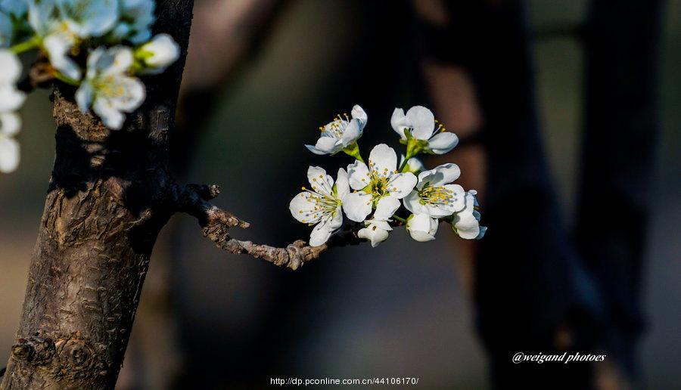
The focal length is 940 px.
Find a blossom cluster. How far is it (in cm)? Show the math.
Location: (387, 182)
Opposite edges: (309, 181), (475, 191)
Size in pixels = √((475 - 309)² + (191 - 181)²) = 166 px
Real size ≈ 5.1 cm
Distance = focal length · real size / size in pixels = 940 · 5.1 / 166 = 28.9 cm
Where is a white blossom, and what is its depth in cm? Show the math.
Location: (110, 86)
Opposite edges: (110, 48), (110, 128)
Size in pixels = 128 - 48 = 80 px
Real size ≈ 2.0 cm
Distance = focal length · real size / size in pixels = 940 · 2.0 / 80 = 23.5 cm
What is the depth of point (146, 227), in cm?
28.5
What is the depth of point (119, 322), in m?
0.292
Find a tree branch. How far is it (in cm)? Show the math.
Location: (227, 221)
Opposite edges: (177, 205), (357, 243)
Size in pixels = √((357 - 177)² + (243 - 205)²) = 184 px
Real size ≈ 5.9 cm
Distance = focal length · real size / size in pixels = 940 · 5.9 / 184 = 30.1 cm
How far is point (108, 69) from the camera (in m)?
0.232
